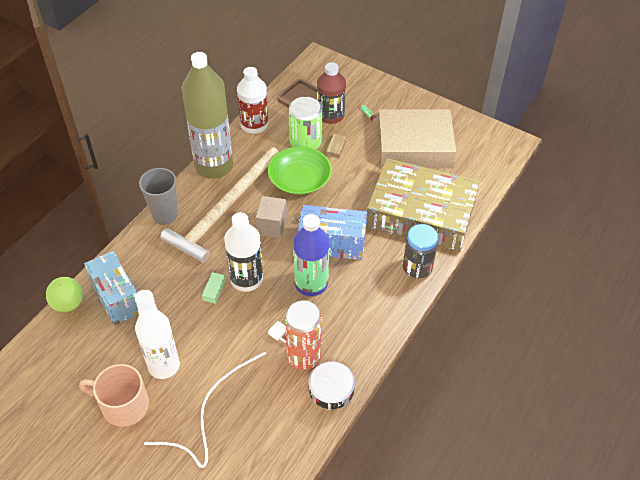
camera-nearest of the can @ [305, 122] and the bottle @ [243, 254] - The bottle.
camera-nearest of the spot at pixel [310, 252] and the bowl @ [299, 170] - The spot at pixel [310, 252].
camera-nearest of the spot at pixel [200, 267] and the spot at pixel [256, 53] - The spot at pixel [200, 267].
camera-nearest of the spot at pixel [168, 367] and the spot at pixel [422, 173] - The spot at pixel [168, 367].
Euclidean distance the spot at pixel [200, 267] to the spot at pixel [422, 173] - 1.7 ft.
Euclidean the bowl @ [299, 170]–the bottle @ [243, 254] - 1.2 ft.
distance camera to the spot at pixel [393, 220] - 5.7 ft.
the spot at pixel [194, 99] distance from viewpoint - 5.5 ft.
